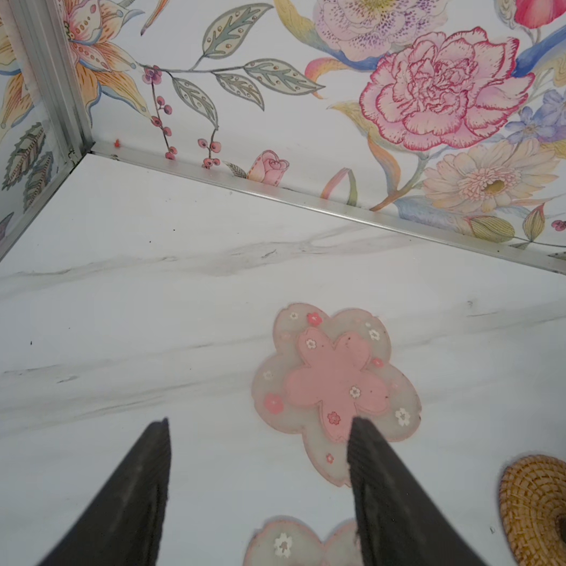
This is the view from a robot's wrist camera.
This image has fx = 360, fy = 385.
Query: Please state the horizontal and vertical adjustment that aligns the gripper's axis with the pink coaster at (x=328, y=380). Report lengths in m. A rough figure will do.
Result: right 0.06m; down 0.18m
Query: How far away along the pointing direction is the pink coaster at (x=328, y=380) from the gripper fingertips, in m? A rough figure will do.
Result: 0.18m
